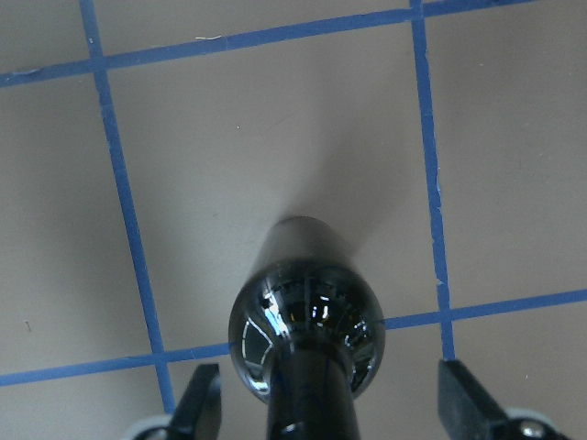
The range from the camera to pixel (131, 259) is 34.2 cm.
Pixel (95, 71) lies at roughly 31.8 cm from the camera.
Of pixel (232, 335) and pixel (86, 401), the one sitting further away is pixel (86, 401).
The camera depth at pixel (211, 103) is 32.3 cm.
